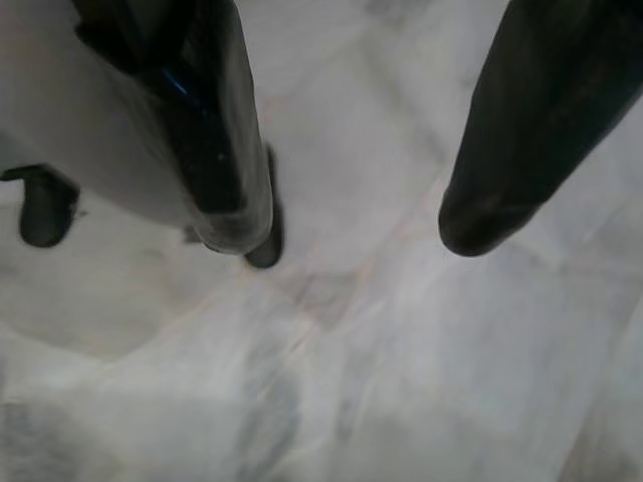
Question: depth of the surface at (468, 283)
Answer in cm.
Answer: 61.9 centimetres.

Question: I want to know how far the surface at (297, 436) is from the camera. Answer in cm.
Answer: 57.5 centimetres.

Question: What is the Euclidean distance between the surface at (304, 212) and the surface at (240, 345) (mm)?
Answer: 222 millimetres.

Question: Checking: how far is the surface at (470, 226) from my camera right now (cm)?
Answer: 8.7 centimetres.

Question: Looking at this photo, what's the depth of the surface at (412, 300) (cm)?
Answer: 61.0 centimetres.

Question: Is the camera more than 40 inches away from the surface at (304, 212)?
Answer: No.

